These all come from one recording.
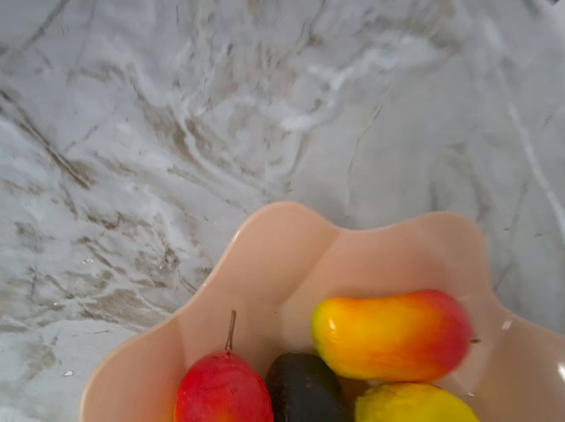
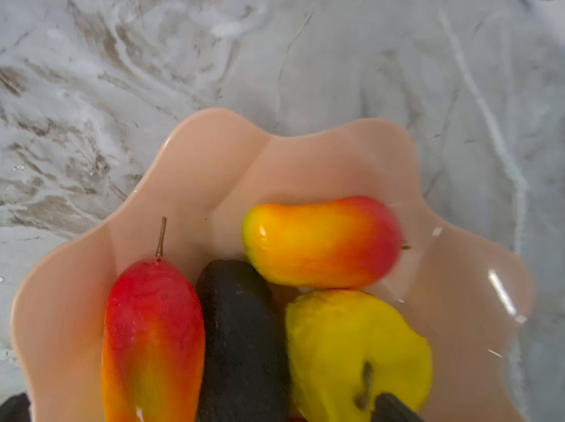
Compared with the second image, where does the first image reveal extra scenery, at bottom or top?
top
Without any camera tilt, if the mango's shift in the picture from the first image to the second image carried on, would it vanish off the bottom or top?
top
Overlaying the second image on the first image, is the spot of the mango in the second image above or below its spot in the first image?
above
